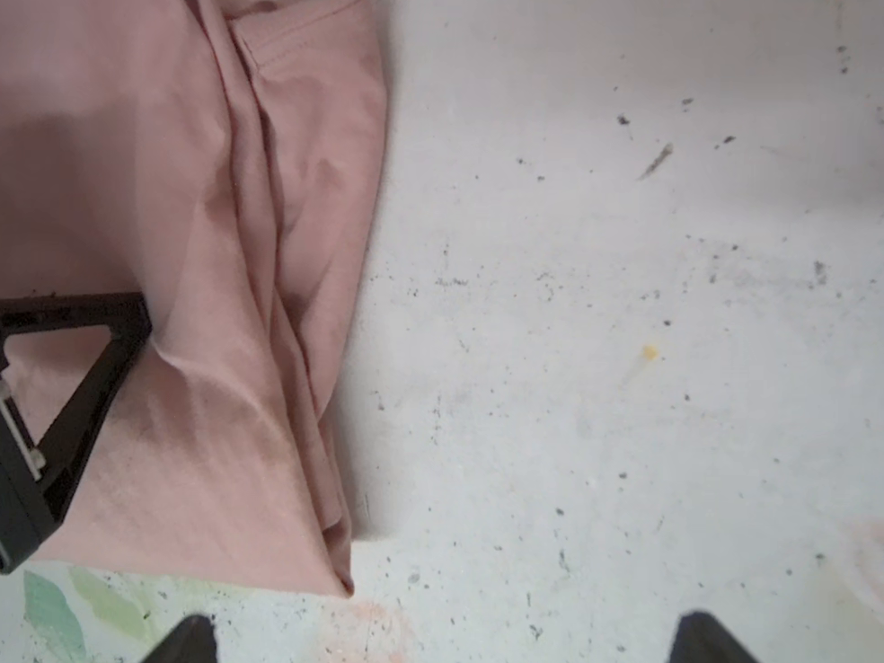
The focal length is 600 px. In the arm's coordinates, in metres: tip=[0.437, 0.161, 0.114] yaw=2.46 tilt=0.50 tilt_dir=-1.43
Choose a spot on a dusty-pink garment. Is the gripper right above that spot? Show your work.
Dusty-pink garment: at (69, 131)
Spot straight below the gripper: (558, 434)
Gap right in the picture ≈ -0.161 m
Gap up in the picture ≈ 0.089 m
Picture right, in the arm's axes = (cos(yaw), sin(yaw)) = (cos(2.46), sin(2.46)) = (-0.777, 0.630)
Picture up, in the arm's axes = (-sin(yaw), cos(yaw)) = (-0.630, -0.777)
Move = gap right × picture right + gap up × picture up = -0.161 × (-0.777, 0.630) + 0.089 × (-0.630, -0.777) = (0.069, -0.171) m
New position = tip + move = (0.437, 0.161) + (0.069, -0.171) = (0.506, -0.010) m
Length of the move = √(0.069² + (-0.171)²) = 0.184 m
Lined up (within 0.02 m)? 0.184 ≥ 0.02, so no
